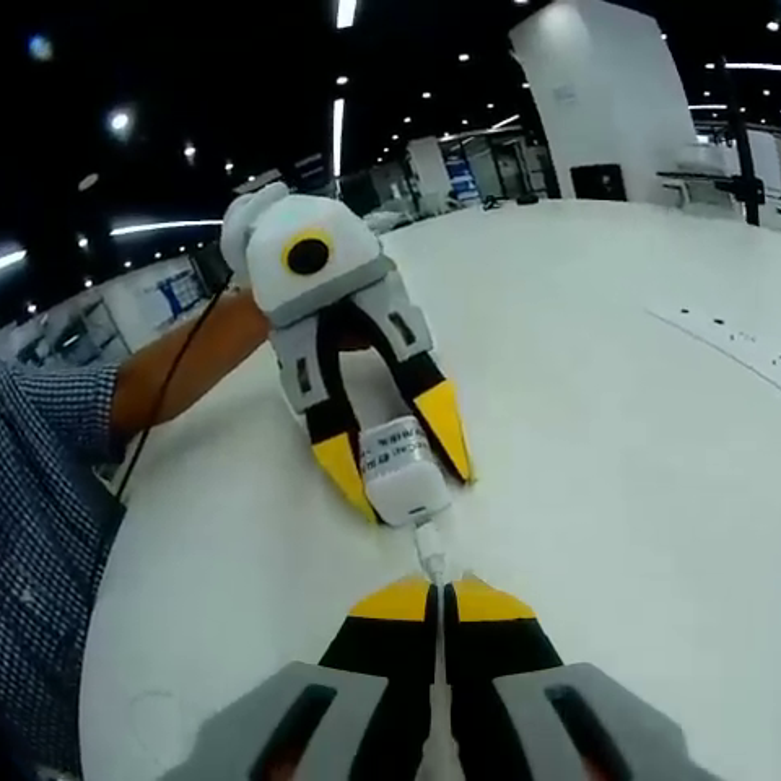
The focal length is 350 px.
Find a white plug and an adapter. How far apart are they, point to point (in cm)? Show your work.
White plug: pixel (431, 550), depth ≈ 13.6 cm
Adapter: pixel (399, 464), depth ≈ 14.2 cm
Difference across the image ≈ 3.9 cm
Depth difference = 14.2 − 13.6 = 0.6 cm
Distance = √(difference across the image² + depth difference²) = √(3.9² + 0.6²) = 3.9 cm
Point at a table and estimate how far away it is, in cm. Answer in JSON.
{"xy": [646, 488], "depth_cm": 13.1}
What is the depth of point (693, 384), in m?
0.168
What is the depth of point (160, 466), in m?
0.294
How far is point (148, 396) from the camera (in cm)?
28.0
